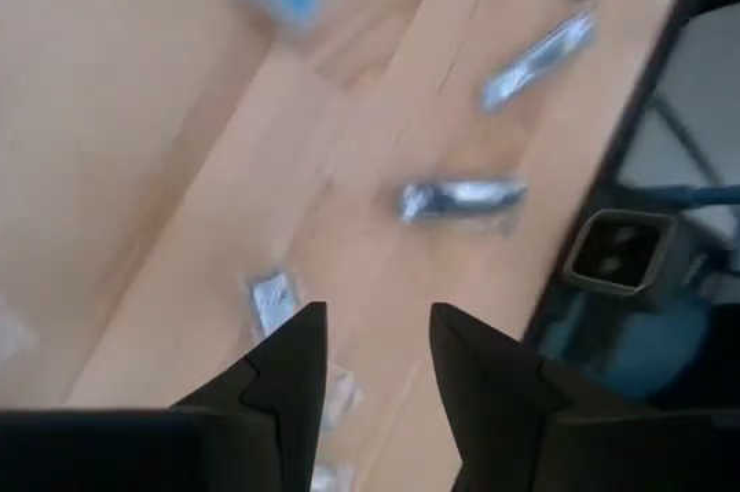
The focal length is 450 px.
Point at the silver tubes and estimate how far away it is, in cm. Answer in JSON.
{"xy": [461, 199], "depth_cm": 21.4}
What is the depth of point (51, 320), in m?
0.154
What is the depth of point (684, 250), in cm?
22.2
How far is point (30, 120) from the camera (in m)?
0.146
